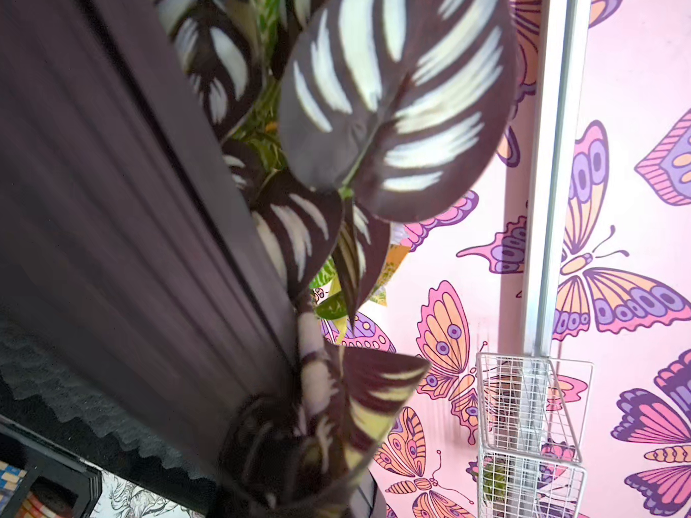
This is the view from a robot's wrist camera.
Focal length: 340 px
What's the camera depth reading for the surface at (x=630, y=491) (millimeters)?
The surface at (x=630, y=491) sits about 597 millimeters away.
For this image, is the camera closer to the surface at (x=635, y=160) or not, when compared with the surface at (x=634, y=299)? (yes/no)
Yes
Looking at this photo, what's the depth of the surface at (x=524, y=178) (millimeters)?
426 millimeters or so.
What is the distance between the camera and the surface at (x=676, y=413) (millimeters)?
Roughly 525 millimeters.
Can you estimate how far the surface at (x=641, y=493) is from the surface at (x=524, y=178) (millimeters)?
508 millimeters
